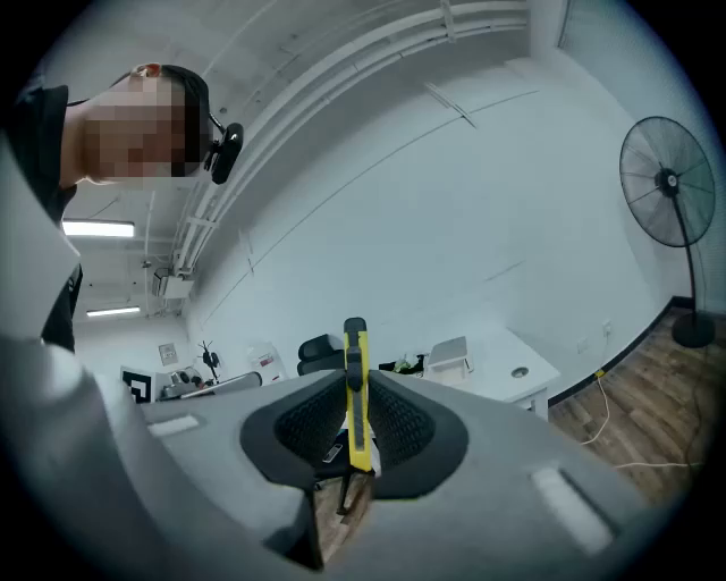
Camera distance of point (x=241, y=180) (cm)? approximately 126.5 centimetres
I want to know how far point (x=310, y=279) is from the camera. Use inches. approximately 56.4 inches
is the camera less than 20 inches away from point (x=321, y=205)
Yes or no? no
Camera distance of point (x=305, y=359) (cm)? approximately 136.4 centimetres
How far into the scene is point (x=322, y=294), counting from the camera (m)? approximately 1.384 metres
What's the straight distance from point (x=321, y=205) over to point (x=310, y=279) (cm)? approximately 63.6 centimetres
